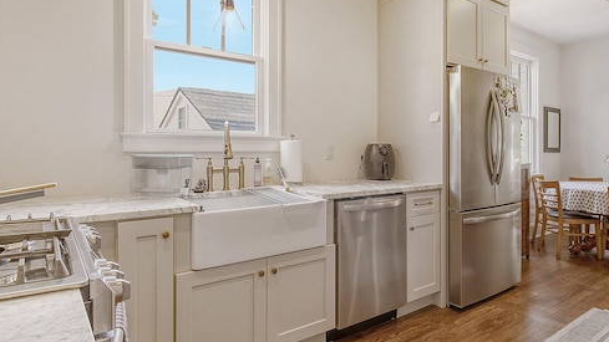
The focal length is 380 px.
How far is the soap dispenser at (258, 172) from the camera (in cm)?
261.7
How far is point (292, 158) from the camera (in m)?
2.65
